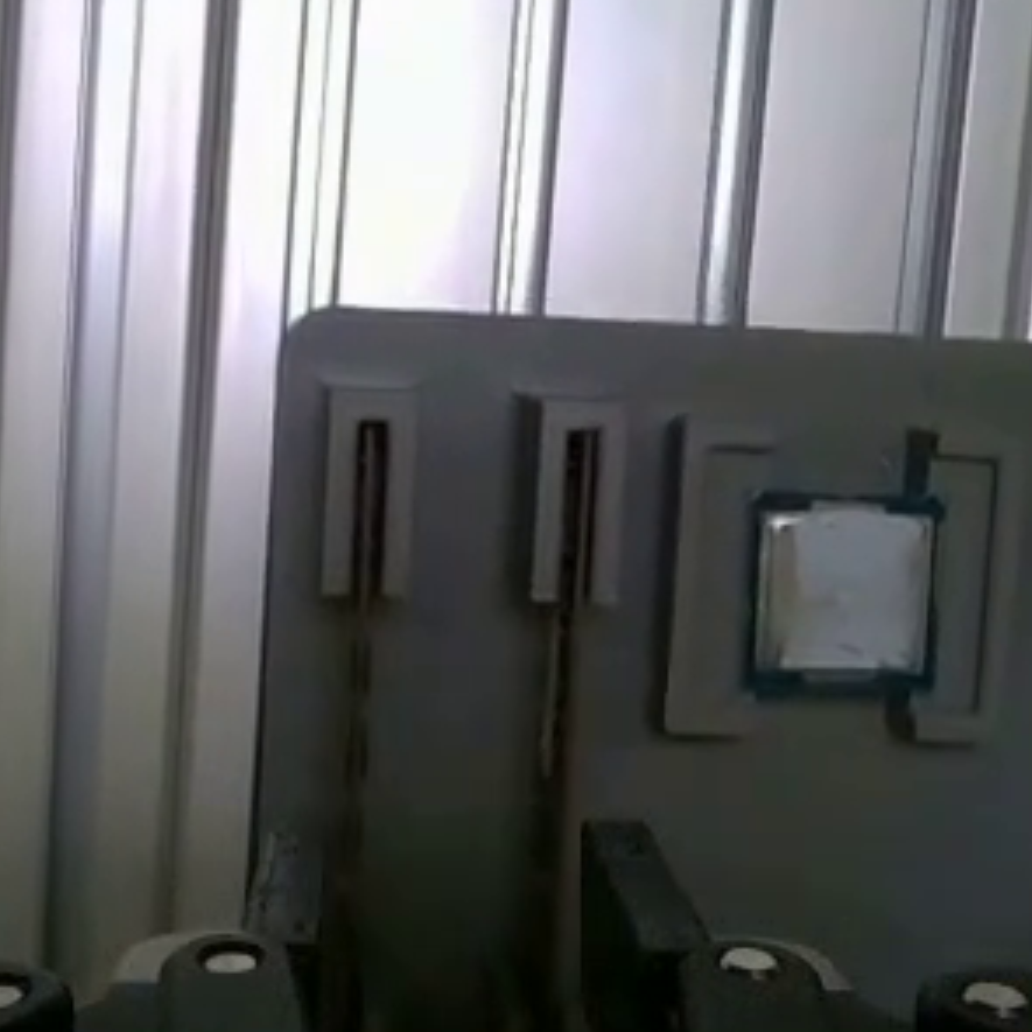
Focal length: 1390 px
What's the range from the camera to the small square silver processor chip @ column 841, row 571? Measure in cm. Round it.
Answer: 25 cm
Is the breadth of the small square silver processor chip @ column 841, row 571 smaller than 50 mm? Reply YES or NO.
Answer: YES
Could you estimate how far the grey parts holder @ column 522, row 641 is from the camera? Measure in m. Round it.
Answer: 0.26 m
